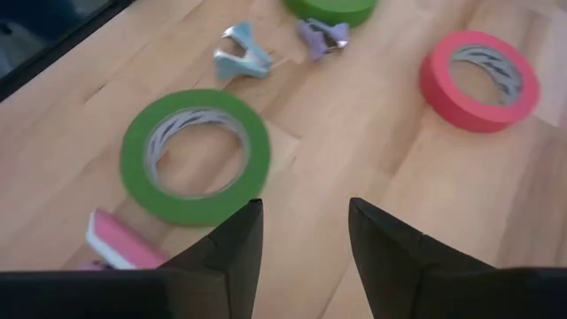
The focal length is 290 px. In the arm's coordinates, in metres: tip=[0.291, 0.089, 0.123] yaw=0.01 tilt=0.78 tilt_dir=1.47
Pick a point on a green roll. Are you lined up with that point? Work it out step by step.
Green roll: at (193, 106)
Going straight down, the gripper lands at: (275, 252)
Offset right in the picture: about -0.076 m
Offset up in the picture: about 0.117 m
Picture right, in the arm's axes = (cos(yaw), sin(yaw)) = (cos(0.01), sin(0.01)) = (1.000, 0.010)
Picture up, in the arm's axes = (-sin(yaw), cos(yaw)) = (-0.010, 1.000)
Move = offset right * picture right + offset up * picture up = -0.076 * (1.000, 0.010) + 0.117 * (-0.010, 1.000) = (-0.077, 0.116) m
Target = tip + move = (0.291, 0.089) + (-0.077, 0.116) = (0.214, 0.205) m
Length of the move = sqrt((-0.077)^2 + 0.116^2) = 0.139 m
Lined up (within 0.02 m)? 0.139 >= 0.02, so no
